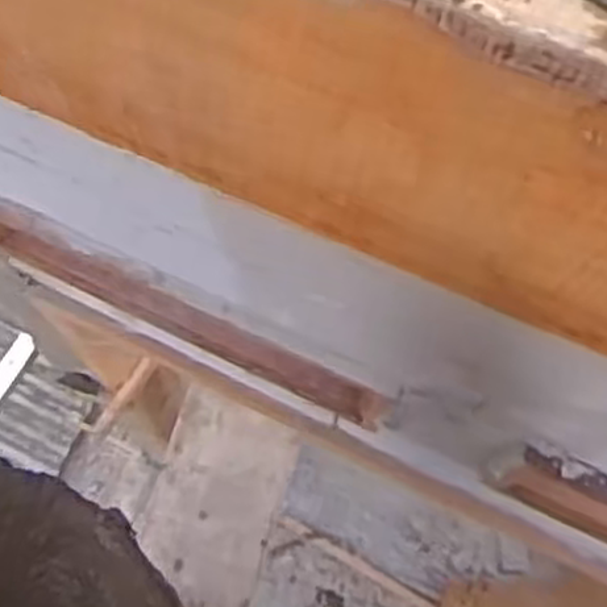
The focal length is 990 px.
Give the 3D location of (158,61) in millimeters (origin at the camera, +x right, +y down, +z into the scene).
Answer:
(-52, -88, 347)

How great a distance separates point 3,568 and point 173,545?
78.2 centimetres

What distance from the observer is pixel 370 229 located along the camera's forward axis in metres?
0.409

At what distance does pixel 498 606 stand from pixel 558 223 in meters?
2.575

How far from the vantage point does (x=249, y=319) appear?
0.766m

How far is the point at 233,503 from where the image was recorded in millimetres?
1547

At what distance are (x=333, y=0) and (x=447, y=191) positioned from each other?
0.333ft

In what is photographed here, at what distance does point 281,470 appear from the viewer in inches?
61.12

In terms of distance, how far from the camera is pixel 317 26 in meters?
0.285

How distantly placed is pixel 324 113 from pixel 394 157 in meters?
0.031

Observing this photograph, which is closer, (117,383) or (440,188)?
(440,188)

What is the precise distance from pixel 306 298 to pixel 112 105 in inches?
10.56

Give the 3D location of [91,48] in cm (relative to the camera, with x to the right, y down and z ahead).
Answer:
(-8.0, -9.6, 36.0)

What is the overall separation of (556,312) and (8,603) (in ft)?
1.723

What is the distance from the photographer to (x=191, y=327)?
2.865ft

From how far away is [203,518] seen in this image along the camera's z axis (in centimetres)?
153.7

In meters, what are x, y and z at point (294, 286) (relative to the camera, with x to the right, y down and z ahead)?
(-0.006, -0.012, 0.639)

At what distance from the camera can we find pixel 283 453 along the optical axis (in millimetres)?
1557

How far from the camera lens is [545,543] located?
105.9cm
